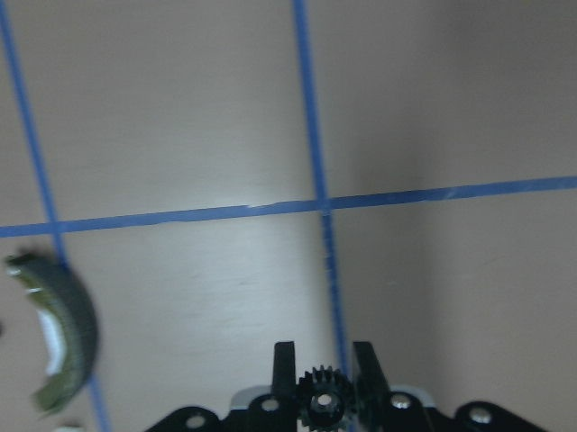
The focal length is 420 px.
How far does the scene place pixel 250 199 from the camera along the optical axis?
35.4 centimetres

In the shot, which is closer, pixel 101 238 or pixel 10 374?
pixel 101 238

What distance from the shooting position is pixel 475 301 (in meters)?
0.359

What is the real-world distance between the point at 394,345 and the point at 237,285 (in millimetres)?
149

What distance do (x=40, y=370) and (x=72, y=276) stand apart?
0.350 feet

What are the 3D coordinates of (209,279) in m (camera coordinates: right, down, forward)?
(-0.072, 0.055, 0.372)

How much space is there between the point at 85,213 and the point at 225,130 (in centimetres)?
14.6

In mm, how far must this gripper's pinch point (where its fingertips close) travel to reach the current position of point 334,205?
203

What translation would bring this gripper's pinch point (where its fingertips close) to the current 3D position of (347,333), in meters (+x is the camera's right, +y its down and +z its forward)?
(0.038, 0.046, 0.213)

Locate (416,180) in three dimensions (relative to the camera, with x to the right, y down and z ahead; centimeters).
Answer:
(10.3, -3.0, 34.1)

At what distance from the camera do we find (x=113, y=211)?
0.365 m

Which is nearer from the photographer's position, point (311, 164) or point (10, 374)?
point (311, 164)

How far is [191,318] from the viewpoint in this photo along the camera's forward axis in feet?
1.249

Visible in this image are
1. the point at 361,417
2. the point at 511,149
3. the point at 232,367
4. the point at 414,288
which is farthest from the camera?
the point at 232,367

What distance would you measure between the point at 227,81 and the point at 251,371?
258 mm

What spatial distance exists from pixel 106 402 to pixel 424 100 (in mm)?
402

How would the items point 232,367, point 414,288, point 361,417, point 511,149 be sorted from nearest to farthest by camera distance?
1. point 361,417
2. point 511,149
3. point 414,288
4. point 232,367

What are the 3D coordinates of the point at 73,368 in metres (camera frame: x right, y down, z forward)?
(-0.194, 0.135, 0.373)

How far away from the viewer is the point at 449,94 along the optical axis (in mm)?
326

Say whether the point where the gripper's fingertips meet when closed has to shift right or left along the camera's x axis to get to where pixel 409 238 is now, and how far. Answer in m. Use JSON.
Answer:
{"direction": "right", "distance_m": 0.087}

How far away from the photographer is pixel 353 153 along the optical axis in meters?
0.340

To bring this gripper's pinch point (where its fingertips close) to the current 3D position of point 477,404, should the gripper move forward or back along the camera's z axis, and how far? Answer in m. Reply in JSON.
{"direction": "back", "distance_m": 0.053}

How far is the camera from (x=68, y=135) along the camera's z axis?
354 millimetres

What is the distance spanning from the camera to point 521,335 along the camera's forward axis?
0.362m

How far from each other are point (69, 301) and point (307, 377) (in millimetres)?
288

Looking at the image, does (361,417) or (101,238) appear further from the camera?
(101,238)

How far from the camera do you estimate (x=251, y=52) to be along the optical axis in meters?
0.330
